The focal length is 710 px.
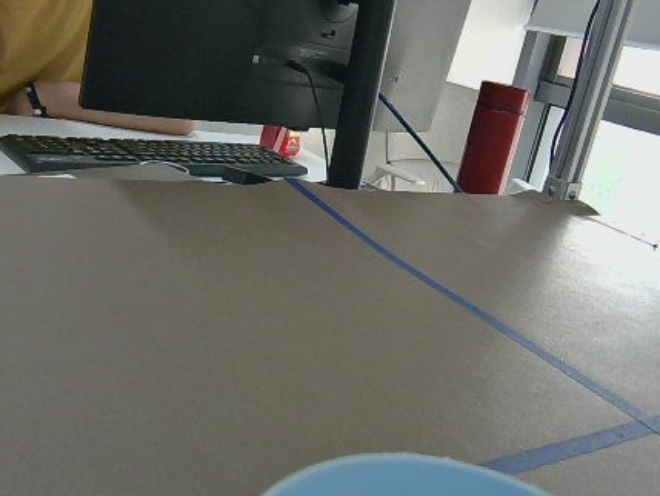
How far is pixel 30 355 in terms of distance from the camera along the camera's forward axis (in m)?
0.318

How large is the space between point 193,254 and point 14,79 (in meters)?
0.876

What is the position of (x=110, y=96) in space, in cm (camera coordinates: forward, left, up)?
(66.6, 20.7, 14.2)

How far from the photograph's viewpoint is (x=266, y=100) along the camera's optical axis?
779 millimetres

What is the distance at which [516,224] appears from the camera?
2.388 ft

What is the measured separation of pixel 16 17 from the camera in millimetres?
1129

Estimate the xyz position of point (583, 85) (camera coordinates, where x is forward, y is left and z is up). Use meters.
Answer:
(0.834, -0.300, 0.192)

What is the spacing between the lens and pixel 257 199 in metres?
0.618

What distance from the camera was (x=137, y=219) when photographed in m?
0.515

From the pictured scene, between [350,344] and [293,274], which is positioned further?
[293,274]

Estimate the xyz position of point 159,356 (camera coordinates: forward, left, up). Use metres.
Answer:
(0.339, 0.081, -0.051)

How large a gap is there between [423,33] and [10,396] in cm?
75.3

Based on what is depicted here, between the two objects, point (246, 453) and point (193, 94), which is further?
point (193, 94)

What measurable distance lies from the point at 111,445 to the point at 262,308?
15.5cm

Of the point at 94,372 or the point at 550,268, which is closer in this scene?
the point at 94,372

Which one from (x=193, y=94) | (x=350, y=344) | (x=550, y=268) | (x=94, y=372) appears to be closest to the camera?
(x=94, y=372)

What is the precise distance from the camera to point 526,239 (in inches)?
26.97

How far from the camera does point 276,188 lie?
0.659 m

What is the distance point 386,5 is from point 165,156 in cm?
43.3

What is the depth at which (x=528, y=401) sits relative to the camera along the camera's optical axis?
0.372 m

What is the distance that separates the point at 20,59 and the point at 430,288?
94.4 cm

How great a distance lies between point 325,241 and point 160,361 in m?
0.239

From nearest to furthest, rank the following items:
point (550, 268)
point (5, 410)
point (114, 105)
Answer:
point (5, 410)
point (550, 268)
point (114, 105)
